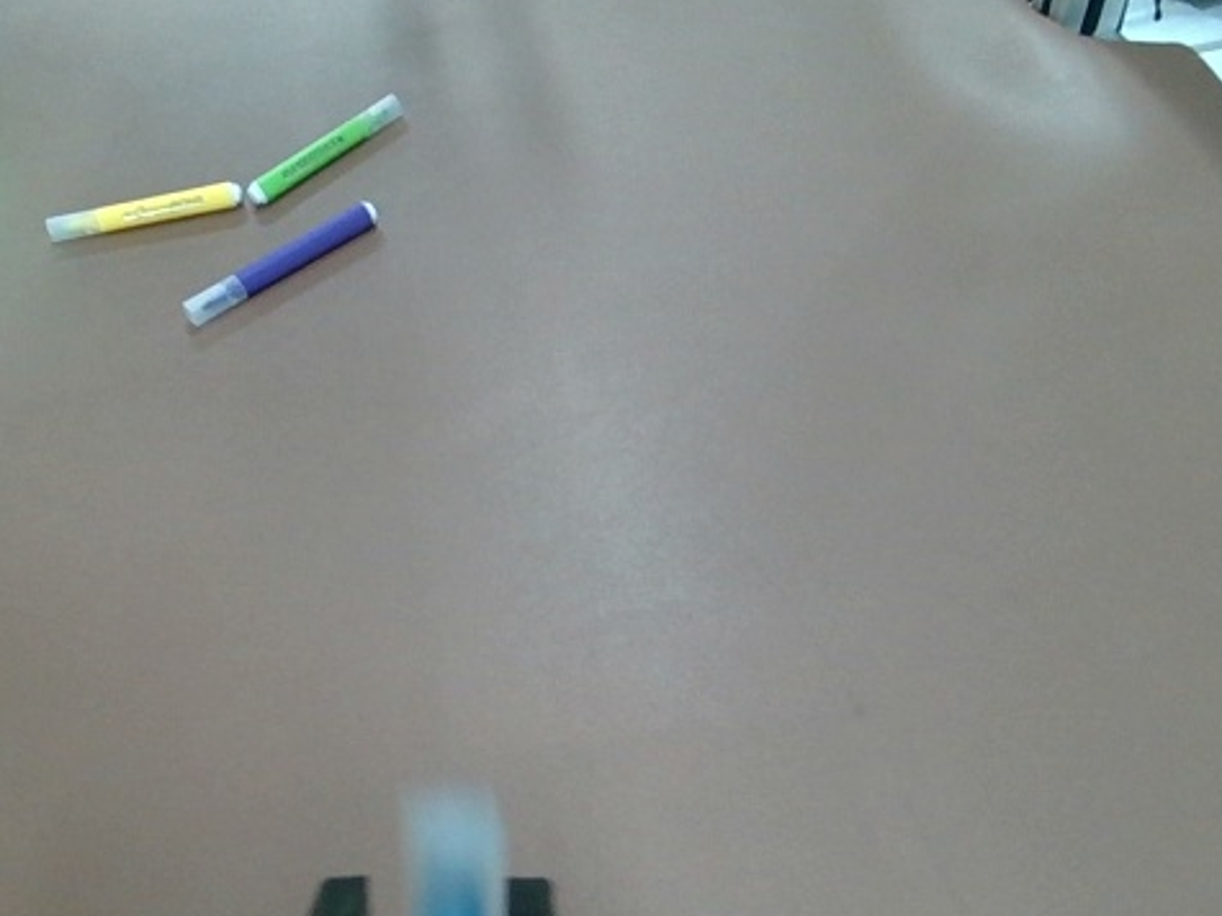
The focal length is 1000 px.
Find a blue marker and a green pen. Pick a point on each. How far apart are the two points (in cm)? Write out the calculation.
Blue marker: at (353, 222), depth: about 60.1 cm
Green pen: at (353, 132), depth: about 67.2 cm
Difference across the image: about 8.7 cm
Depth difference = 67.2 - 60.1 = 7.1 cm
Straight-line distance = sqrt(difference across the image^2 + depth difference^2) = sqrt(8.7^2 + 7.1^2) = 11.2 cm
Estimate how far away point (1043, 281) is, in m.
0.494
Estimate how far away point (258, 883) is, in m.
0.354
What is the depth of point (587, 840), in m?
0.347
